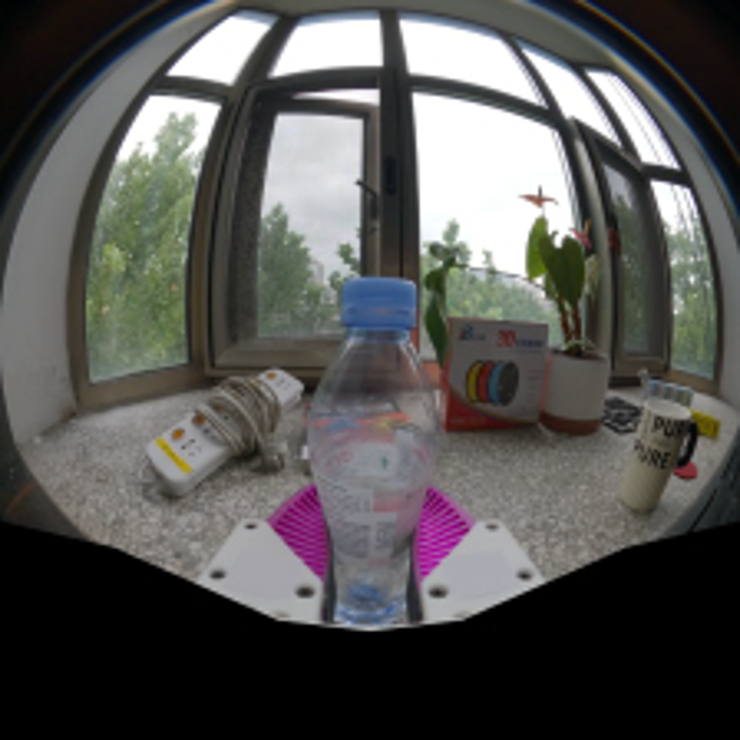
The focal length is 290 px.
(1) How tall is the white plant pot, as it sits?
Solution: 0.147 meters
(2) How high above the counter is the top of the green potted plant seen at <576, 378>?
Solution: 0.401 meters
